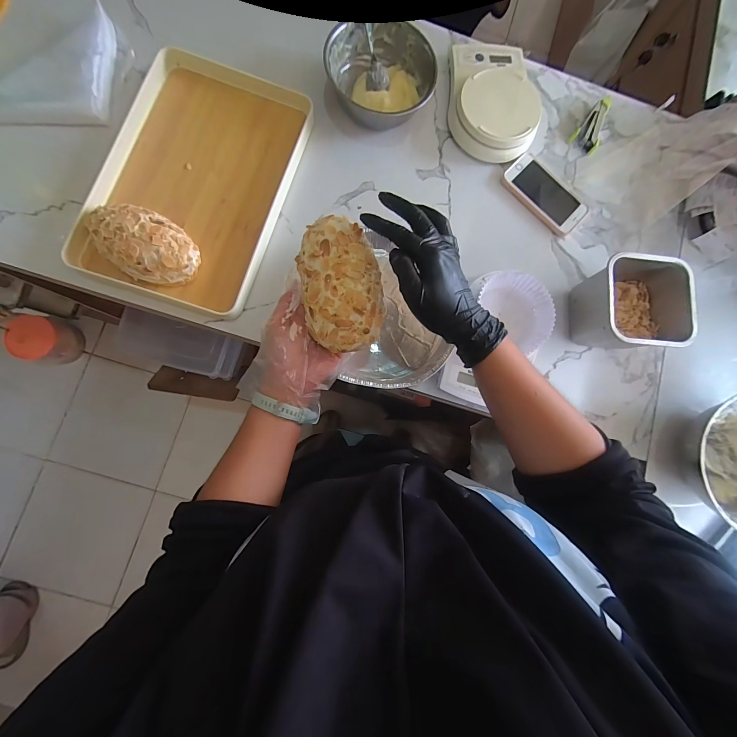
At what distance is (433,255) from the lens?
0.939 feet

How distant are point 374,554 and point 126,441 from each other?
1.389 m

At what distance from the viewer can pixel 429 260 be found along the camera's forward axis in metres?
0.288

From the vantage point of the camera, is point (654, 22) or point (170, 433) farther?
point (170, 433)

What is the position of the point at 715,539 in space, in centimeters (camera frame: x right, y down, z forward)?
(50.2, 24.7, 45.6)

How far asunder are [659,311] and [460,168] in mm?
355

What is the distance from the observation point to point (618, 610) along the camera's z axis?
6.59 inches

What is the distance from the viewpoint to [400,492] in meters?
0.199

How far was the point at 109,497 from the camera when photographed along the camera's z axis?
117.5 cm

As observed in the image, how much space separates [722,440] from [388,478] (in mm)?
593

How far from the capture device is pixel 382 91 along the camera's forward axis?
47.1cm

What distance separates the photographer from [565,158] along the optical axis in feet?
1.691

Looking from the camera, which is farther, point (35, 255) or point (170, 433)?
point (170, 433)

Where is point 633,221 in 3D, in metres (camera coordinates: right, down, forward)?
(0.423, -0.234, 0.503)

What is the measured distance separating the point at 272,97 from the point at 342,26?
132mm

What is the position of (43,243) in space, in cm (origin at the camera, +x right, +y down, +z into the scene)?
(-45.0, -17.3, 43.7)

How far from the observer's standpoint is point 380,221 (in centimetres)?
30.5

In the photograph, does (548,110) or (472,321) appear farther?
(548,110)

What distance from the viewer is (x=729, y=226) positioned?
48.0cm

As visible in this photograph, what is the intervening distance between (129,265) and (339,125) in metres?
0.364

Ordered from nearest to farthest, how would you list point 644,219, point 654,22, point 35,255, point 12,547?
1. point 35,255
2. point 644,219
3. point 654,22
4. point 12,547

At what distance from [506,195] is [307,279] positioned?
1.211ft

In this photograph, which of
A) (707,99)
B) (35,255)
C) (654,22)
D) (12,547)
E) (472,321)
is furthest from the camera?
(12,547)
